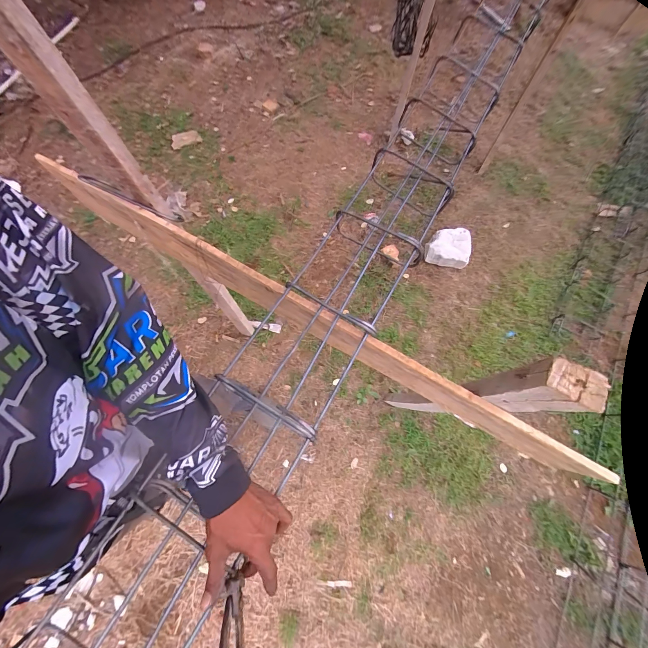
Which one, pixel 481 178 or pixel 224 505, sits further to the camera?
pixel 481 178

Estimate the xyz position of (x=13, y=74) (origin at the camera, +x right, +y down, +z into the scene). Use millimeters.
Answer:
(-1812, -1457, 1733)

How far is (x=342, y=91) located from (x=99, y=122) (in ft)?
6.100

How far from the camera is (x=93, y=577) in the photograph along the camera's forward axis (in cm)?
102.6

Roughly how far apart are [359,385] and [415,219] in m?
0.931

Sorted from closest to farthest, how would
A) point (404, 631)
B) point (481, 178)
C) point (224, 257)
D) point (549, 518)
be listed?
point (224, 257) < point (404, 631) < point (549, 518) < point (481, 178)

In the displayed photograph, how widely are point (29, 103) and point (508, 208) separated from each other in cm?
277.7

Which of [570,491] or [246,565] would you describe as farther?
[570,491]

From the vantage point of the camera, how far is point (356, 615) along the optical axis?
99.0cm

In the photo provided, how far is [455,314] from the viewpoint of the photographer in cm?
141.9

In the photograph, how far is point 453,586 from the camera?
1.021 meters

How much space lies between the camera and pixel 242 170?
64.77 inches

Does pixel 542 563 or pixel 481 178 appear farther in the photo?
pixel 481 178

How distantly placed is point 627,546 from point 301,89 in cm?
276.2

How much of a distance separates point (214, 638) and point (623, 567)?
4.544ft

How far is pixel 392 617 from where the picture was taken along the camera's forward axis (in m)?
0.984

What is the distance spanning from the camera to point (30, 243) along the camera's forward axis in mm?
235

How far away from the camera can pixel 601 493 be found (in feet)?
3.625

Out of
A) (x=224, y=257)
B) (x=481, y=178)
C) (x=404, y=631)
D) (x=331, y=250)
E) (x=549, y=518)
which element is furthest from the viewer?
(x=481, y=178)

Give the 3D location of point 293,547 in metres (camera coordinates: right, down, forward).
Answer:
(-0.109, 0.800, 1.062)

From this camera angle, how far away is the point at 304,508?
3.658 ft

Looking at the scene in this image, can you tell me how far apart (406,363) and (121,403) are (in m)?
0.407

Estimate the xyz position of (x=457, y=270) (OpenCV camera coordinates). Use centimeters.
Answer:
(66.9, -26.8, 149.2)
